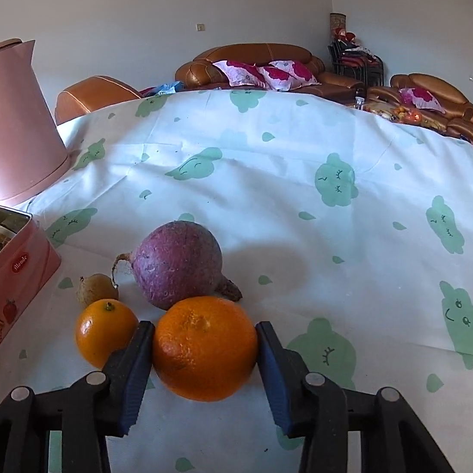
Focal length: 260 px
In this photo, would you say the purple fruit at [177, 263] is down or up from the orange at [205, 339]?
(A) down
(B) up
(B) up
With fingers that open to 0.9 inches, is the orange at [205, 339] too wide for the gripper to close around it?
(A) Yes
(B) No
(A) Yes
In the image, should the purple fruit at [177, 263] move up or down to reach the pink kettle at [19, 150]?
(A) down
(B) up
(B) up
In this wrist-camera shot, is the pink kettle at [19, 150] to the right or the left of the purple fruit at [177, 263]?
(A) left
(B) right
(A) left
